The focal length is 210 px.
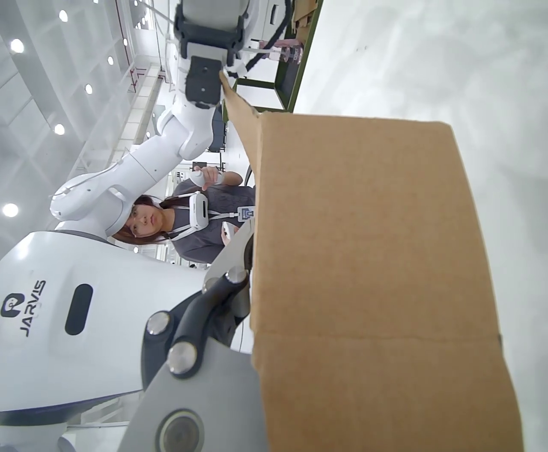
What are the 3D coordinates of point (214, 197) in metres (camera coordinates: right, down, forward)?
(-0.234, -0.099, 0.939)

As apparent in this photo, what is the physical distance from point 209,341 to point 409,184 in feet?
0.277

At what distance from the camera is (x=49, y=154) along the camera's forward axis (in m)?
3.793

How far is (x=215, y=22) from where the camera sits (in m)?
0.133

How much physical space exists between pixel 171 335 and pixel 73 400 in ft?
1.203

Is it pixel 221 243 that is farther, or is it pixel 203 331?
pixel 221 243

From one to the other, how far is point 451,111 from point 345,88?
221 mm

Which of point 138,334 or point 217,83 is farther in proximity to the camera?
point 138,334

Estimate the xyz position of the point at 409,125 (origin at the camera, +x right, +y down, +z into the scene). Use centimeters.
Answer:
(5.7, -3.7, 7.7)

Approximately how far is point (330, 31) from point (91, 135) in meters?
6.400

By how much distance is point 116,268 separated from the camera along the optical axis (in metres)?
0.338

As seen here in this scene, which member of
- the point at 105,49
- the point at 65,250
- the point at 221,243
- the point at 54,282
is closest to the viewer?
the point at 54,282

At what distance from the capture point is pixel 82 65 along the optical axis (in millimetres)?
4195

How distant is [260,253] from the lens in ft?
0.199

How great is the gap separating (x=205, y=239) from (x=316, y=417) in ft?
2.998

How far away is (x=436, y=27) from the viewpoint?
0.196m

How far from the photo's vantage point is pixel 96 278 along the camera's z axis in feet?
1.017

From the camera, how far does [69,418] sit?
270mm

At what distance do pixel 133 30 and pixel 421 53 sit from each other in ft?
26.741

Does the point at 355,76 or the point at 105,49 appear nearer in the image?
the point at 355,76

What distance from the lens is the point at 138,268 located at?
0.362 meters

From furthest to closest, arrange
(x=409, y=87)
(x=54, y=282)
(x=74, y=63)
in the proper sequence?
(x=74, y=63), (x=54, y=282), (x=409, y=87)

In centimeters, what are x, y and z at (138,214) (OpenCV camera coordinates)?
(-52.5, -2.1, 84.0)
